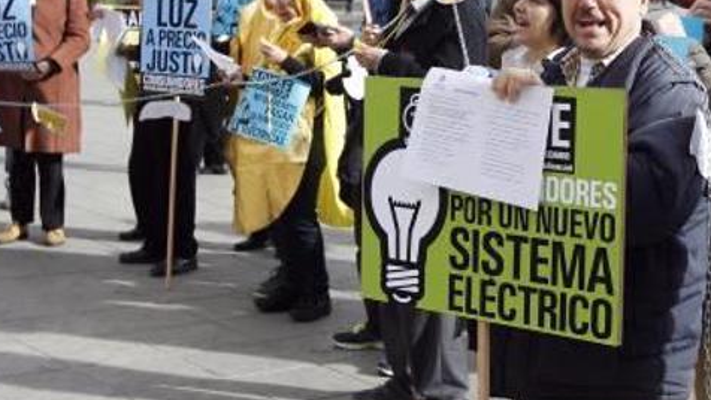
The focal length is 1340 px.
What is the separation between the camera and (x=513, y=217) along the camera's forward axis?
3112 mm

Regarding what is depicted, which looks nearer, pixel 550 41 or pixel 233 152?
pixel 550 41

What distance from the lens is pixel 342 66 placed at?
685 centimetres

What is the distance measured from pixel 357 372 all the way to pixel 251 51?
6.76 ft

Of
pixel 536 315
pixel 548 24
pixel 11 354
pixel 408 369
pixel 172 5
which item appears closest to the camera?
pixel 536 315

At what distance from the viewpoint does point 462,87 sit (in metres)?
3.18

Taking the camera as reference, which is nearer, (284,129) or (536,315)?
(536,315)

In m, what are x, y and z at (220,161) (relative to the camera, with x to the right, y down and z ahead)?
(-1.15, -0.33, 11.58)

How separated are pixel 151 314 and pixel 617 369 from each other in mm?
4517

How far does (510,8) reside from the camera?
19.6 ft

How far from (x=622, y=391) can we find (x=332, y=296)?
4576mm

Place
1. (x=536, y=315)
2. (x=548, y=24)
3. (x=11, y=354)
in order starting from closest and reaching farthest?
1. (x=536, y=315)
2. (x=548, y=24)
3. (x=11, y=354)

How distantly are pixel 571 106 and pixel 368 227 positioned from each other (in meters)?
0.70

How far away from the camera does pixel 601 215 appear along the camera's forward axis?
9.69ft

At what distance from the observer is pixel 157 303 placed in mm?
7448

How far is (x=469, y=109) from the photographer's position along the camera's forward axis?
315 centimetres

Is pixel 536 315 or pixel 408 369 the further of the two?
pixel 408 369

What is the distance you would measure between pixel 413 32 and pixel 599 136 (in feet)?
8.52

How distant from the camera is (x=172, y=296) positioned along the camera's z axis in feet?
24.9

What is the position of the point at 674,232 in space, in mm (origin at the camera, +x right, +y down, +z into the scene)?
(731, 75, 3030)

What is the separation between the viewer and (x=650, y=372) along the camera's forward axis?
9.96 feet

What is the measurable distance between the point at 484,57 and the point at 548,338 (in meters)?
2.55

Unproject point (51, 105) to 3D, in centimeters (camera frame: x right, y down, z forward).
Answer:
(-188, -59, 848)
